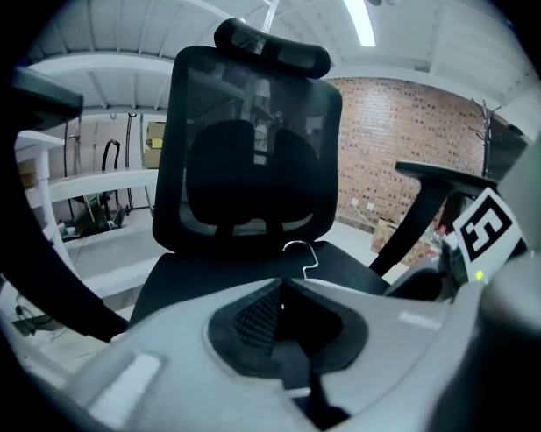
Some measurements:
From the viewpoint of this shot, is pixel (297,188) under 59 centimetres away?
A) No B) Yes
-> B
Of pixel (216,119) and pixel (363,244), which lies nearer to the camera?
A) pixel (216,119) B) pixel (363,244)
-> A
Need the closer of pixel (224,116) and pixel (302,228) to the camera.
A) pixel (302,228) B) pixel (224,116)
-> B
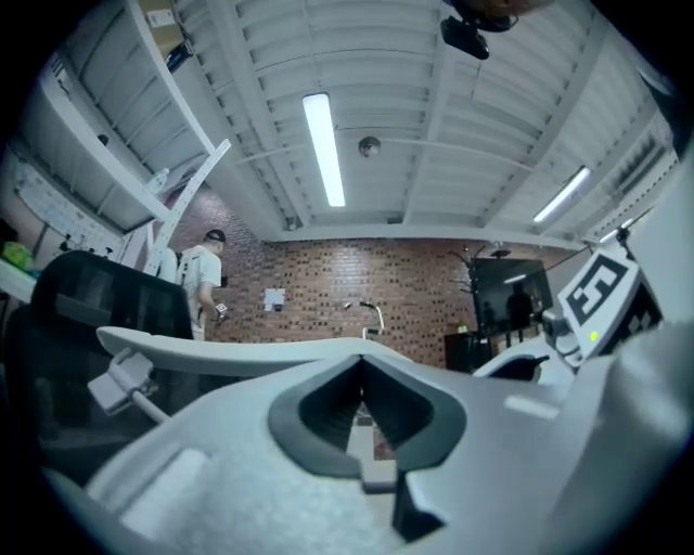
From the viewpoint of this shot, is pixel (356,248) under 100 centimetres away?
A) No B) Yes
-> A
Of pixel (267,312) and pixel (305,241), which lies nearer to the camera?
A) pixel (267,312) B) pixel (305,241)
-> A
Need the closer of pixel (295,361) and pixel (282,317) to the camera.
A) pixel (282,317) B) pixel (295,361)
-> B
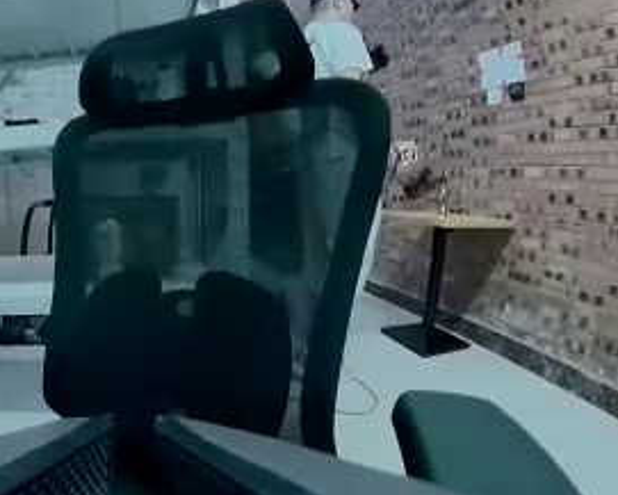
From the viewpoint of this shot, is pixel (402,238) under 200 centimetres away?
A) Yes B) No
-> B
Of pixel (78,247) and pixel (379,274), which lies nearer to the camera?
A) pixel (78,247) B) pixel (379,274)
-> A
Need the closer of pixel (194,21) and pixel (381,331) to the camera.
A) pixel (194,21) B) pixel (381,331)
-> A
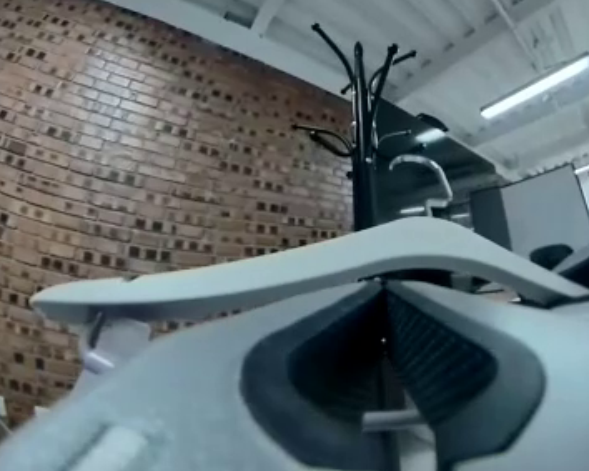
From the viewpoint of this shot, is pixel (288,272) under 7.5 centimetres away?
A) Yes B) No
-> B
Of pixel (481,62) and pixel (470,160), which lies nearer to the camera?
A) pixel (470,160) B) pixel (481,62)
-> A
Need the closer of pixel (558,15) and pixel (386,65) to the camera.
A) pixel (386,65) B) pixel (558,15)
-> A
